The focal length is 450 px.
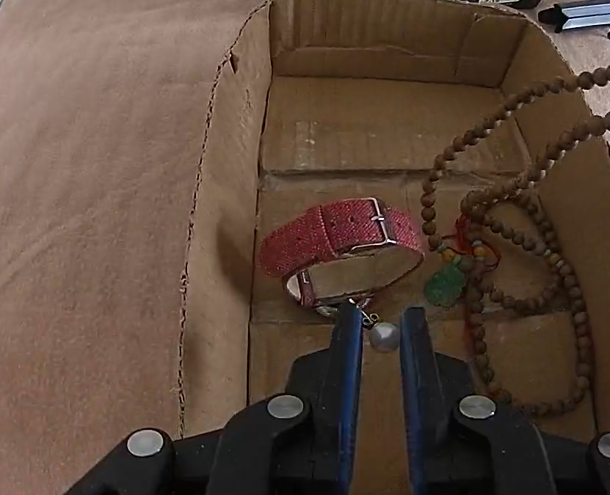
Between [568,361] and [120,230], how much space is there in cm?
23.0

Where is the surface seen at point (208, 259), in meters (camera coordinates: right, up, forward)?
(-0.035, -0.005, 0.160)

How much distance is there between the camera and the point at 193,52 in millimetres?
291

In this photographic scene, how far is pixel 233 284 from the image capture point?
182 millimetres

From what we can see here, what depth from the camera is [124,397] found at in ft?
0.60

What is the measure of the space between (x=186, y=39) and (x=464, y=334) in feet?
0.89

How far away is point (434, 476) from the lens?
0.07 meters

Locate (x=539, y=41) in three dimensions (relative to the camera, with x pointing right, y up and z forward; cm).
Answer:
(13.3, 11.9, 21.5)

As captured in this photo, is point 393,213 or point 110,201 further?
point 110,201

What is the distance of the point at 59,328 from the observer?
0.20 meters

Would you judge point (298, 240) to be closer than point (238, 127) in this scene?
Yes

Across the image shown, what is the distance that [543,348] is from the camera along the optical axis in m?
0.18

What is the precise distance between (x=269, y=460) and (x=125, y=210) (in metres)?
0.19

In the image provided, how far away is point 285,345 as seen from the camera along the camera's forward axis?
0.19 meters

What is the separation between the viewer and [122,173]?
24.1 cm

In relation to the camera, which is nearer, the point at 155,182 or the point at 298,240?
the point at 298,240

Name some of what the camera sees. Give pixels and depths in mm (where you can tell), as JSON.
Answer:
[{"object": "open cardboard box", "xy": [222, 197], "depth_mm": 182}, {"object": "red-strap watch", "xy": [340, 241], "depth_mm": 154}, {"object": "small silver ball pendant", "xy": [383, 338]}, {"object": "long brown bead necklace", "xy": [531, 255]}, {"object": "folded stand", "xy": [603, 12], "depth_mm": 306}, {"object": "green pendant", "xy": [445, 287], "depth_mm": 201}]

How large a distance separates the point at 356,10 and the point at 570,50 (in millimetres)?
207
